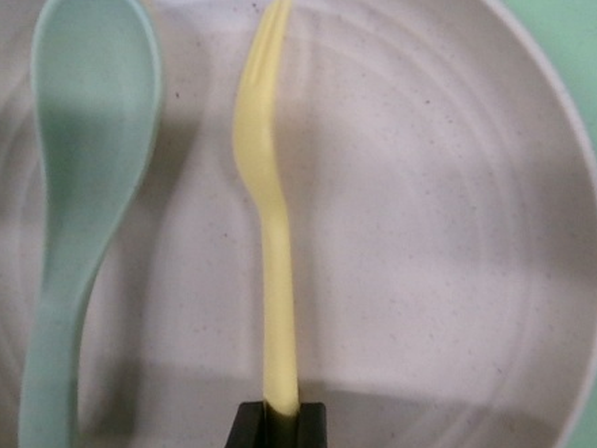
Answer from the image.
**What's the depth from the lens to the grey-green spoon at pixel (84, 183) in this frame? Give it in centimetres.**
13.8 centimetres

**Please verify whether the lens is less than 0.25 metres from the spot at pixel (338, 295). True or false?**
true

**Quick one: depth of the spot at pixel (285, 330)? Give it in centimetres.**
15.2 centimetres

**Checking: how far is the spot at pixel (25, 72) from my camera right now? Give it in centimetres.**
14.2 centimetres

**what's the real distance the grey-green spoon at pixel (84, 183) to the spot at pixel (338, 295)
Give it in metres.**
0.078 metres

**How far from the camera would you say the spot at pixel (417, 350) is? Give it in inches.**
6.3 inches

